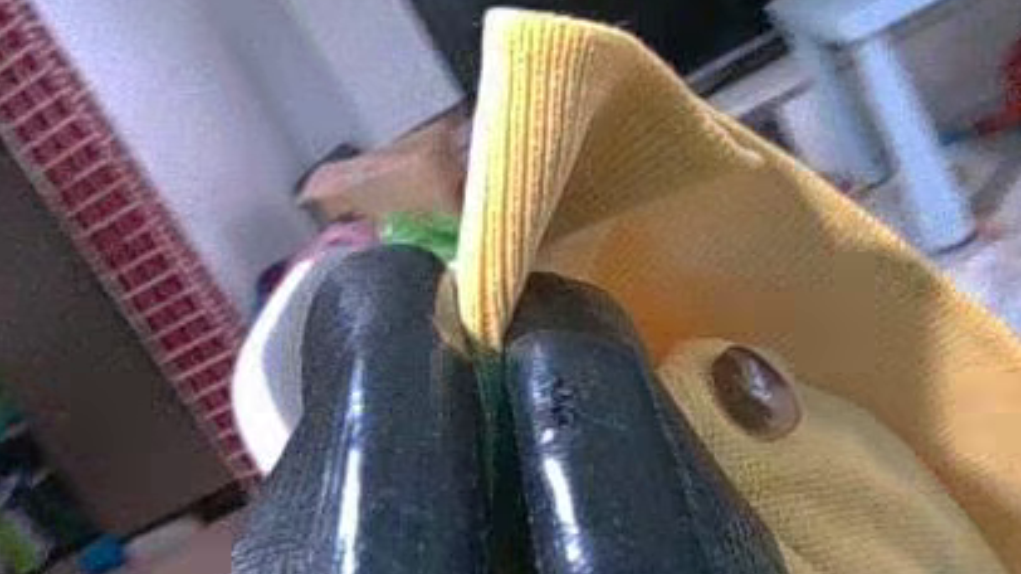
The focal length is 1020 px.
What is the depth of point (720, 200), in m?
0.109
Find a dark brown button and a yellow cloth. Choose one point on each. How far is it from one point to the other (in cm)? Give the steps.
Dark brown button: pixel (758, 401), depth ≈ 10.8 cm
Yellow cloth: pixel (941, 467), depth ≈ 12.1 cm
Offset across the image ≈ 2.9 cm
Depth offset = 12.1 − 10.8 = 1.3 cm
Straight-line distance = √(offset across the image² + depth offset²) = √(2.9² + 1.3²) = 3.2 cm
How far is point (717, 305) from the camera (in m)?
0.112
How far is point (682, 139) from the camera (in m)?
0.101
